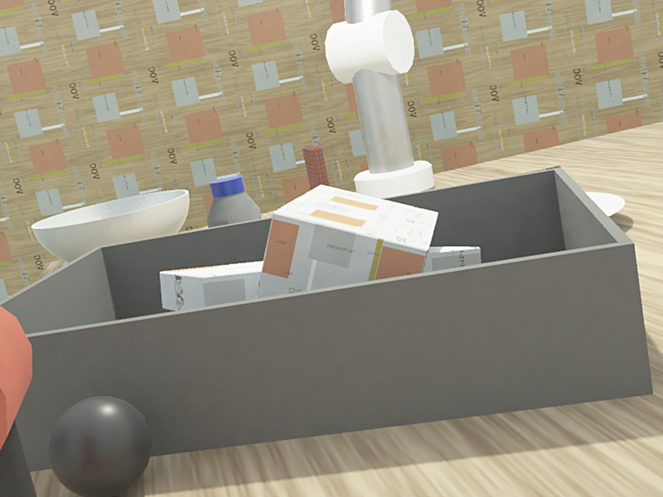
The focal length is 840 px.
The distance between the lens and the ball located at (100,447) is 39 centimeters.
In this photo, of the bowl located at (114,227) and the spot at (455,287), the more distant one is the bowl located at (114,227).
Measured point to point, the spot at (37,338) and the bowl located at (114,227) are 55 centimeters apart.
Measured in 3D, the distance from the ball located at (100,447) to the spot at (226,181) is 38 centimeters.
